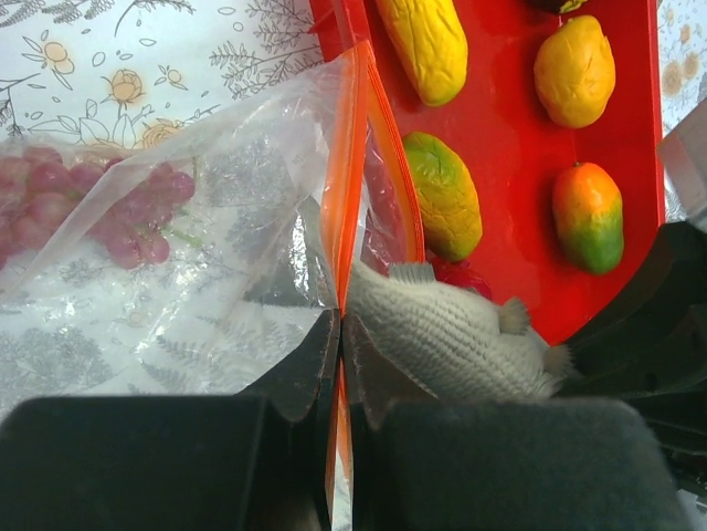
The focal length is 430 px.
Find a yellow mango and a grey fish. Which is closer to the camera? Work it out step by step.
Yellow mango: pixel (425, 32), depth ~ 29.8 cm
Grey fish: pixel (467, 347), depth ~ 21.1 cm
Comparison: 21.1 < 29.8
Answer: grey fish
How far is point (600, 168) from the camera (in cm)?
40.2
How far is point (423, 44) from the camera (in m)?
0.302
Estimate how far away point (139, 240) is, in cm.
27.8
